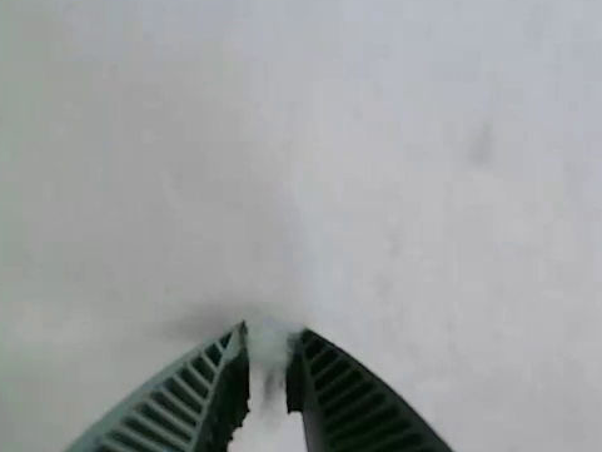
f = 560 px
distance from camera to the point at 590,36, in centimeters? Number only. 12.0
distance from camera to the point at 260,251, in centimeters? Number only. 12.3
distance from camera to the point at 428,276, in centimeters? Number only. 12.6
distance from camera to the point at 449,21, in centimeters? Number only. 11.8
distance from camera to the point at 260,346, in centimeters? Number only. 12.7
